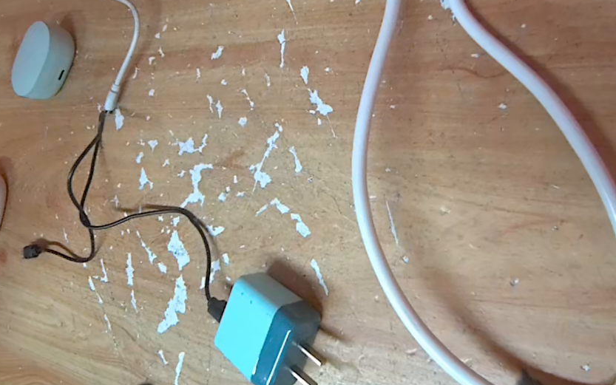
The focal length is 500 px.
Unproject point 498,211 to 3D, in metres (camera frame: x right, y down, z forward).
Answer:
(0.088, 0.007, 0.227)

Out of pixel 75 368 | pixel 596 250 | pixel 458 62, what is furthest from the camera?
pixel 75 368

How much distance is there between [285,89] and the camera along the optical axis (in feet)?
0.97

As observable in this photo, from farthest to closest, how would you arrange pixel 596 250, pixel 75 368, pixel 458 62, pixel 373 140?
pixel 75 368 > pixel 373 140 > pixel 458 62 > pixel 596 250

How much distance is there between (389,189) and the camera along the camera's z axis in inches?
10.14

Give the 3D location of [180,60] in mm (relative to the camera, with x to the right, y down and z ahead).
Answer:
(-88, -88, 345)

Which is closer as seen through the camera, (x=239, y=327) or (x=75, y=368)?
(x=239, y=327)

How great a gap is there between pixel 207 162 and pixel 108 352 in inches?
5.87

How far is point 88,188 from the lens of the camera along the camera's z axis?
384 mm

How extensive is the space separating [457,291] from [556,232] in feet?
0.17

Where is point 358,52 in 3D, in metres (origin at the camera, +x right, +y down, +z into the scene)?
(0.028, -0.074, 0.268)

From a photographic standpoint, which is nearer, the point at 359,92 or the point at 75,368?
the point at 359,92

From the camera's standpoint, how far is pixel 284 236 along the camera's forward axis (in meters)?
0.29

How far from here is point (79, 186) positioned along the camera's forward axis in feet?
1.32

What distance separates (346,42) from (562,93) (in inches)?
4.62

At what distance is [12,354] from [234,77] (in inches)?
11.66

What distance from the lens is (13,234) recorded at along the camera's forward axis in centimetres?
44.9

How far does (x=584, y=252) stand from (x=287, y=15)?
0.20 metres

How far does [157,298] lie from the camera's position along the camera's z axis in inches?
13.75

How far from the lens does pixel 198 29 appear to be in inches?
13.27

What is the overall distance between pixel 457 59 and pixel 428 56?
0.61 inches

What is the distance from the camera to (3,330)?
1.472ft
